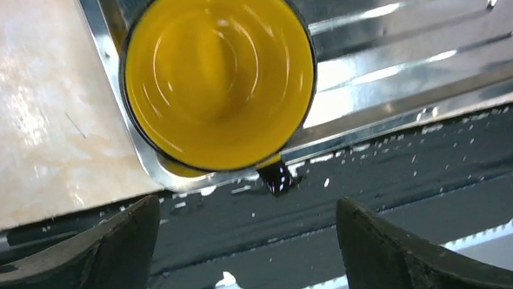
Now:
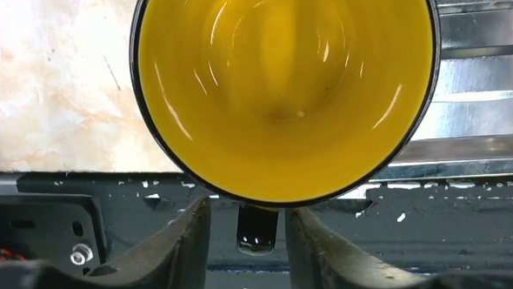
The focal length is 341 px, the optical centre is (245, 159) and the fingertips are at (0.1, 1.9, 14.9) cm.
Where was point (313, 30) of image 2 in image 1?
[230, 51]
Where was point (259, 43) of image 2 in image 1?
[194, 69]
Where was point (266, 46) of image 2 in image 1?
[199, 70]
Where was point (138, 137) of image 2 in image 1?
[109, 173]
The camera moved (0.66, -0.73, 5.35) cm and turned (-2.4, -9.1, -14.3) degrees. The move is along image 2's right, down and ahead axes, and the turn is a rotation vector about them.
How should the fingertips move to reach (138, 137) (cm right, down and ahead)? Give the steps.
Match in image 1: (109, 173)
Lens distortion: small
Corrected for the turn = (109, 173) rotated by (2.4, 9.1, 14.3) degrees = (170, 133)
Shift in x = 170 - 138 = 32 px
Pixels from centre = 170 - 245 = -75 px
Depth = (focal length * move right - pixels from centre * move ahead) / shift = (341 * 0.66 - (-75) * 5.35) / 32 = (225.06 - (-401.25)) / 32 = 626.31 / 32 = 19.6 cm
Right of the camera = (x - centre x) * depth / focal length = (138 - 245) * 19.6 / 341 = -6.2 cm
Down from the camera = (y - centre y) * depth / focal length = (137 - 159) * 19.6 / 341 = -1.3 cm
Offset = (right, down, depth) - fingertips = (-6.2, -1.3, 19.6) - (0.1, 1.9, 14.9) = (-6.3, -3.2, 4.7) cm
Would the fingertips close on that exact spot? no
